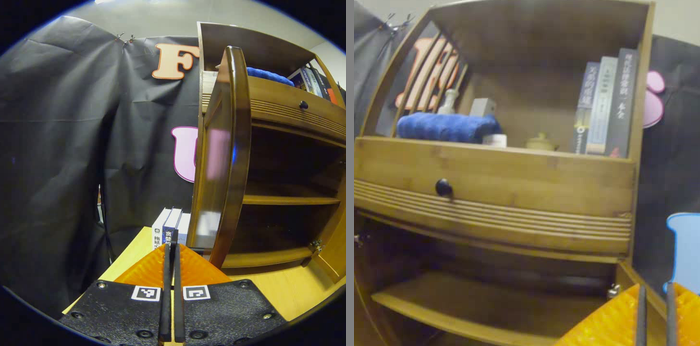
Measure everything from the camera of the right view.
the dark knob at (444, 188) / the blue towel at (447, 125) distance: 5.0 in.
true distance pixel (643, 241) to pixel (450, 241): 22.2 in.
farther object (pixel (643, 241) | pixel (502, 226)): Pixel (643, 241).
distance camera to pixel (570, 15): 20.7 in.
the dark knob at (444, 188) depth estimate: 15.2 in.
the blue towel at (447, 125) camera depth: 17.4 in.
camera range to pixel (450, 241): 15.9 in.
